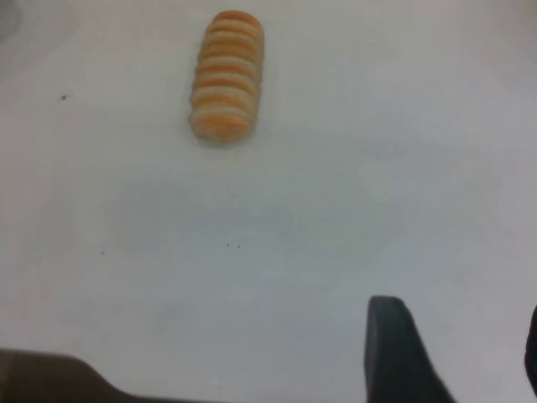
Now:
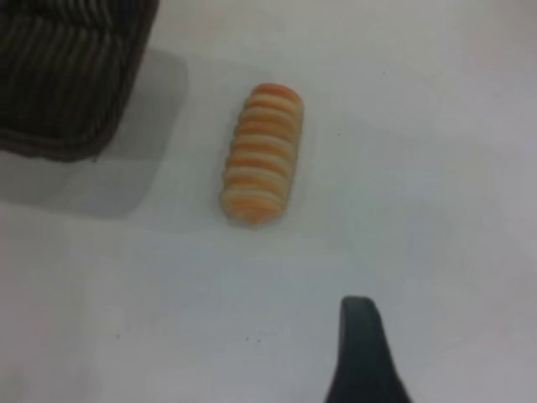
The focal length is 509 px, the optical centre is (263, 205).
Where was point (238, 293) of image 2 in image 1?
[215, 207]
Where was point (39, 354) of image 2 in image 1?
[24, 275]
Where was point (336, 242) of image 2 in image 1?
[304, 155]
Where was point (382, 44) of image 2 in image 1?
out of view
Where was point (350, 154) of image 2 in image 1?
[312, 76]
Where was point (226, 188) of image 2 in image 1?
[194, 109]
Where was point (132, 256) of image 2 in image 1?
[109, 180]
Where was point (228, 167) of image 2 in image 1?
[195, 89]
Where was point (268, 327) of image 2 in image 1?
[245, 234]
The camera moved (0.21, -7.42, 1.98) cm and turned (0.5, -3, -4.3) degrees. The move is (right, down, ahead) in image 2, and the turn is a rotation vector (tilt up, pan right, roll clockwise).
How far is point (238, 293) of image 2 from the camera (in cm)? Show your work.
Match in image 1: (215, 207)
Lens distortion: small
Corrected for the turn = (215, 207) rotated by (-0.5, 3, 4.3) degrees = (242, 209)
Shift in y = 209 - 293 = -84 px
Pixels from centre = 209 - 205 = 4 px
Depth = (focal length × move down - pixels from centre × move ahead) / shift = (509 × (-7.42) - 4 × 1.98) / (-84) = (-3776.78 - 7.92) / (-84) = -3784.7 / (-84) = 45.1 cm
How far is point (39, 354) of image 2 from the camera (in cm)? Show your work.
Match in image 1: (24, 275)
Lens distortion: small
Corrected for the turn = (24, 275) rotated by (-0.5, 3, 4.3) degrees = (51, 261)
Shift in y = 261 - 354 = -93 px
Pixels from centre = 261 - 205 = 56 px
Depth = (focal length × move down - pixels from centre × move ahead) / shift = (509 × (-7.42) - 56 × 1.98) / (-93) = (-3776.78 - 110.88) / (-93) = -3887.66 / (-93) = 41.8 cm
